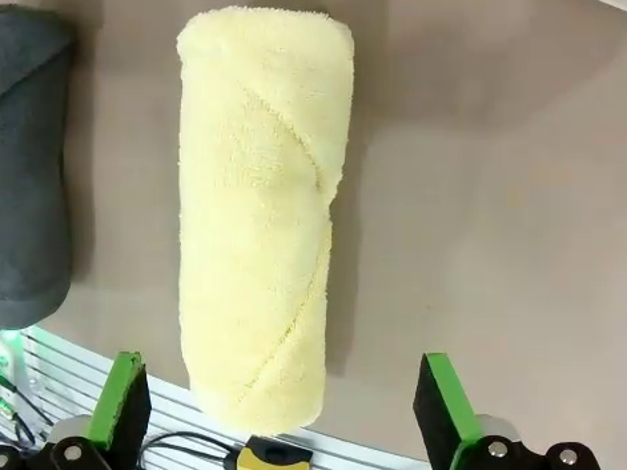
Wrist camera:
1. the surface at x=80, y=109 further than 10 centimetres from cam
Yes
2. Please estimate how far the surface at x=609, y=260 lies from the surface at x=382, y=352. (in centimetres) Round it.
14 centimetres
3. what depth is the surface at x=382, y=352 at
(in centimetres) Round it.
28 centimetres
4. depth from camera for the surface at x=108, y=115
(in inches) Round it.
11 inches
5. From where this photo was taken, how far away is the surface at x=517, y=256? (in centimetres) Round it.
24 centimetres
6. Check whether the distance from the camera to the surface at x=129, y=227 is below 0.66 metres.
Yes
